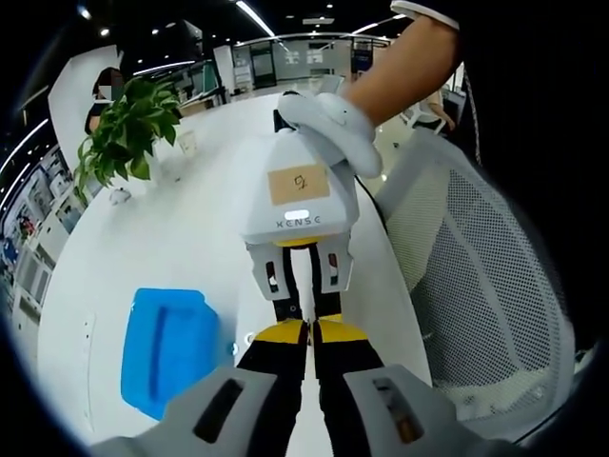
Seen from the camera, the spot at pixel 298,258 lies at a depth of 28.4 centimeters.
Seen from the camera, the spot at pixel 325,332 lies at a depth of 9.2 centimeters.
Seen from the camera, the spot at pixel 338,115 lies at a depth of 8.0 centimeters.
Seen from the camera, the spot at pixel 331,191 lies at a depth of 8.4 centimeters.
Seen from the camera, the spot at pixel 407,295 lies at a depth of 23.1 centimeters.
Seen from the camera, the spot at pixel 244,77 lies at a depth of 458.3 centimeters.
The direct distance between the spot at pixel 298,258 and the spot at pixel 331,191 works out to 20.9 centimeters.
